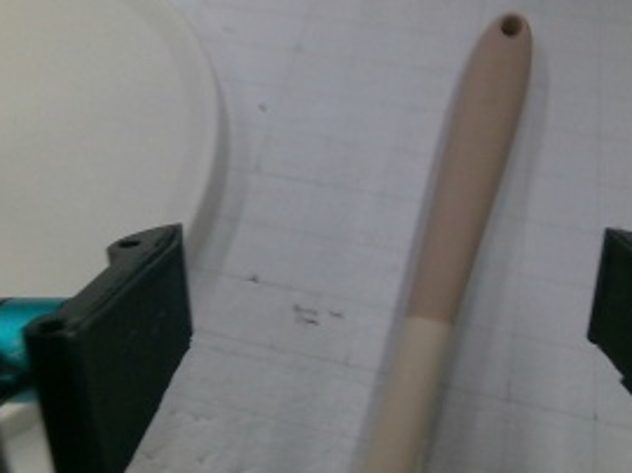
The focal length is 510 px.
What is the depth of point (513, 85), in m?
0.179
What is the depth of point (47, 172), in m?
0.172
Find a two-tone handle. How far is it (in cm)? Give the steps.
Location: (464, 193)
Opposite edges: (415, 256), (472, 271)
Apparent span = √((472 - 415)² + (271 - 256)²) = 59 px
Real span ≈ 1.8 cm
Distance from the camera = focal length × real span / apparent span = 510 × 1.8 / 59 = 15.6 cm
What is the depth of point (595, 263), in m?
0.162
